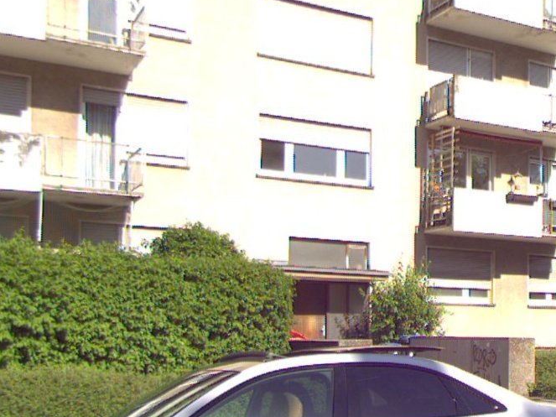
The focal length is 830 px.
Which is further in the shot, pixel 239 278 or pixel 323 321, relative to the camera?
pixel 323 321

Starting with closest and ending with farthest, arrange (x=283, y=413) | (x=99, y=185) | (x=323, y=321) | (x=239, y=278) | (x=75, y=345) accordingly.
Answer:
(x=283, y=413) → (x=75, y=345) → (x=239, y=278) → (x=99, y=185) → (x=323, y=321)

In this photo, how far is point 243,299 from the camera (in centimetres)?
1488

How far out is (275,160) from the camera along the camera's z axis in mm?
24437

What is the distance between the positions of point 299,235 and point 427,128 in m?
4.84

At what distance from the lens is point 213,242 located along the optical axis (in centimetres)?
1696

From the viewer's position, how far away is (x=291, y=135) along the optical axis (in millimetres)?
20519

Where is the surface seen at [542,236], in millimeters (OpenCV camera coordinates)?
(7739, 725, 23495)

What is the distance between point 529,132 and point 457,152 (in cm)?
292

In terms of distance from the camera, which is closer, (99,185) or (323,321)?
(99,185)

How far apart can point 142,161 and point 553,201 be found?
10.8 metres

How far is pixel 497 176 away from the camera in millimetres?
23115

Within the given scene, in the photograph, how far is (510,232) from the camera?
2270cm

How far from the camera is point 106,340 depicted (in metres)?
13.9

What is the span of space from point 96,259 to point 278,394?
10.1 meters

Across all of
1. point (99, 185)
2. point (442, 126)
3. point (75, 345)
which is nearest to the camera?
point (75, 345)

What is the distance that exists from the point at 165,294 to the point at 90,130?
6055 millimetres

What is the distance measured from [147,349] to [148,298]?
83 cm

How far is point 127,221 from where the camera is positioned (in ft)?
57.9

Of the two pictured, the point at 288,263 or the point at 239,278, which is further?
the point at 288,263

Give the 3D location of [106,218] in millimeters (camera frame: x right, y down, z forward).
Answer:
(-3547, 244, 18660)

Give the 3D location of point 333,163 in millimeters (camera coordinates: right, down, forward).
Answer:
(1425, -1088, 20883)

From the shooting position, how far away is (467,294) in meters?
22.5
